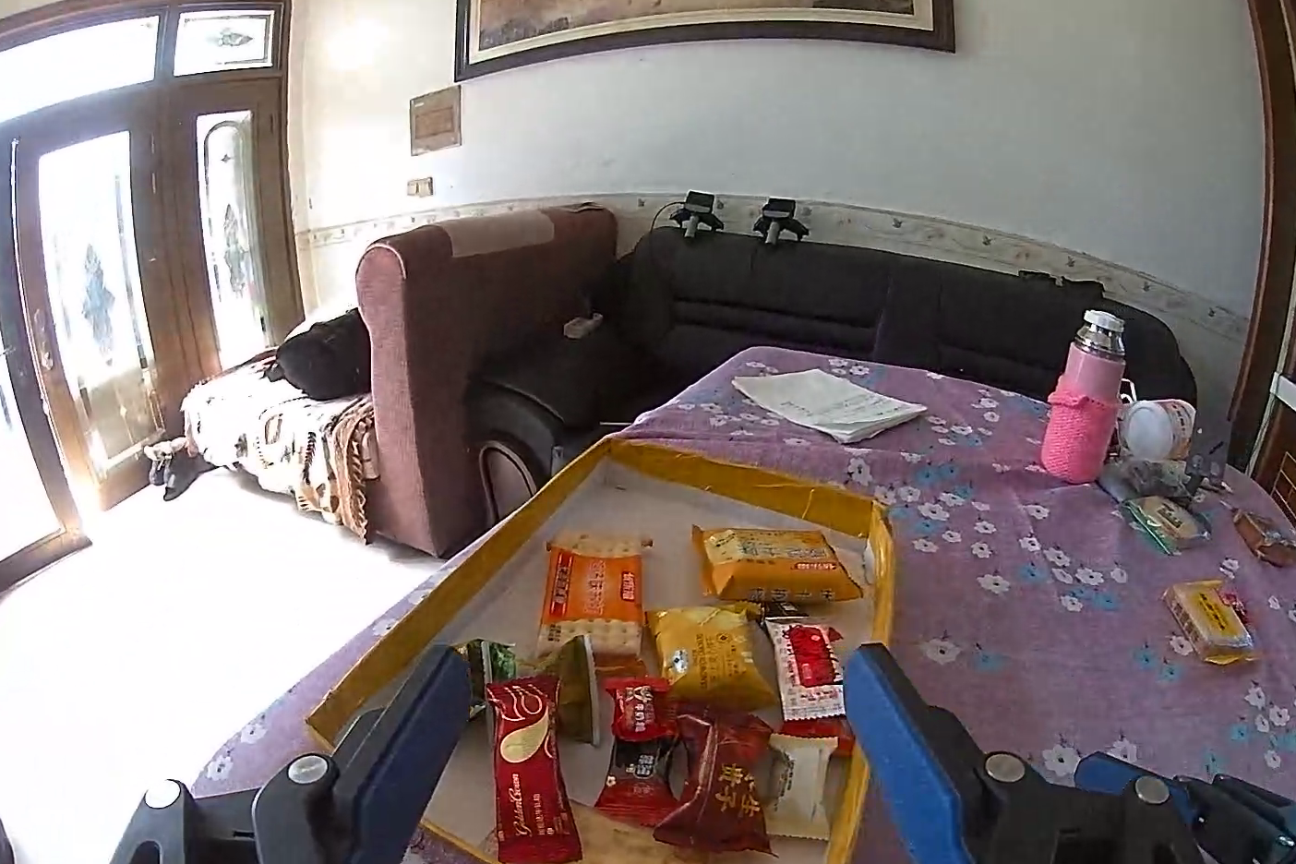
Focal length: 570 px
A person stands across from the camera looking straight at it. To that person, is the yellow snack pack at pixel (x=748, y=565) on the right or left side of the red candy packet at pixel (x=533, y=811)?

left

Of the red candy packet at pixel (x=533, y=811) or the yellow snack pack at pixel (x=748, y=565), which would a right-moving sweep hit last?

the yellow snack pack

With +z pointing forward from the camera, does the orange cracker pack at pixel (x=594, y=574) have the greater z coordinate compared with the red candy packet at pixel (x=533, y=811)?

yes

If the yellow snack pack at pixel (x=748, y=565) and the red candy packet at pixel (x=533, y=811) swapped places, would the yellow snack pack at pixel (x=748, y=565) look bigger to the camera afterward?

yes

